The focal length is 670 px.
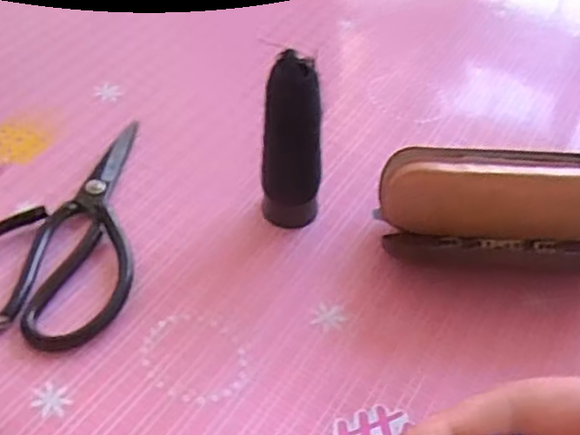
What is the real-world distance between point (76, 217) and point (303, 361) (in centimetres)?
18.0

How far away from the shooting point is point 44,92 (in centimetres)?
53.2

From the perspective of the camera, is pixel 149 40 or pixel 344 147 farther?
pixel 149 40

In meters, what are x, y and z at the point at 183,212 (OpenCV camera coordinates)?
(-0.073, -0.003, 0.462)

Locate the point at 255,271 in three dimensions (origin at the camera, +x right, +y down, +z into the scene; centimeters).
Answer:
(-2.2, 3.4, 42.8)

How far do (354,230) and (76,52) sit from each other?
29.4 centimetres

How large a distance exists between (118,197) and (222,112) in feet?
0.378

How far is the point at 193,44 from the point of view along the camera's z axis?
0.581 meters

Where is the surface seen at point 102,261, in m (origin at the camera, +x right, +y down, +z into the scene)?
(-0.120, 0.028, 0.428)

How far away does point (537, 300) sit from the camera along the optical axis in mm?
418

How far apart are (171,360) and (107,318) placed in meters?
0.049

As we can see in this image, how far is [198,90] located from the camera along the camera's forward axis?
54.6 cm

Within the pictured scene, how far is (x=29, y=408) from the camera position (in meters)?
0.360

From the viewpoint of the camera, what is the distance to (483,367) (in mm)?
391

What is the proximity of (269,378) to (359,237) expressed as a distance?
4.57 inches

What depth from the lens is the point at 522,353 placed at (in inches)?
15.63

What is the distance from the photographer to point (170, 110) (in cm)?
53.1

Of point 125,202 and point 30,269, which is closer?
point 30,269

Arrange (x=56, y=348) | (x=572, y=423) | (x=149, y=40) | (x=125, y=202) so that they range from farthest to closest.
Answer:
(x=149, y=40) → (x=125, y=202) → (x=56, y=348) → (x=572, y=423)

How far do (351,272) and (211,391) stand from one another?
117 mm

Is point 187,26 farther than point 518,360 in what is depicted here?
Yes

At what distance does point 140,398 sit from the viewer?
36.7cm

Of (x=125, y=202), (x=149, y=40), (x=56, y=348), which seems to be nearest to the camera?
(x=56, y=348)
